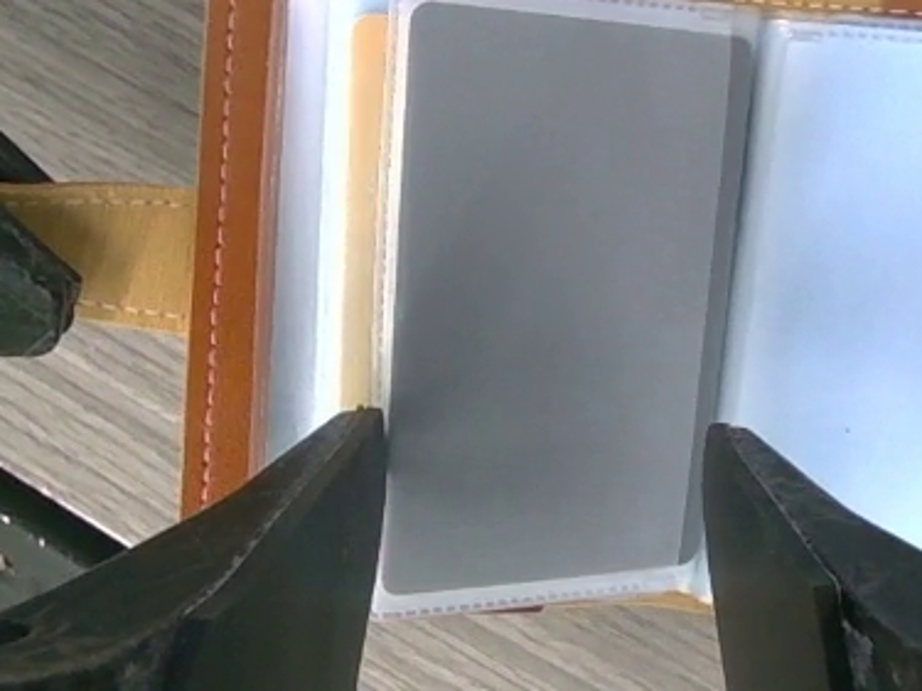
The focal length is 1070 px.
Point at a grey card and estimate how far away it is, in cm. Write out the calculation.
Position in the image: (576, 114)
Opposite edges: (549, 582), (579, 15)
Size in the image = sqrt((579 - 549)^2 + (582 - 15)^2) = 568 px
Physical size ≈ 8.4 cm
Distance = focal length * physical size / size in the image = 1070 * 8.4 / 568 = 15.8 cm
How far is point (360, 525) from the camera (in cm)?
13.0
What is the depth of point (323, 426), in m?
0.139
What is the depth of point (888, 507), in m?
0.164
